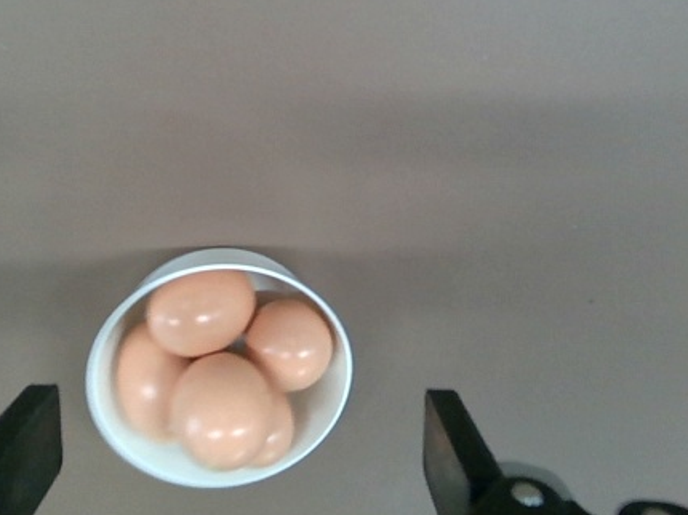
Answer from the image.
Question: The bowl at pixel column 104, row 387 right of the gripper?
(1) No
(2) Yes
Answer: 1

Question: how much further forward from fingertips to the bowl at pixel column 104, row 387
(1) 3in
(2) 4in
(3) 6in
(4) 2in
Answer: 2

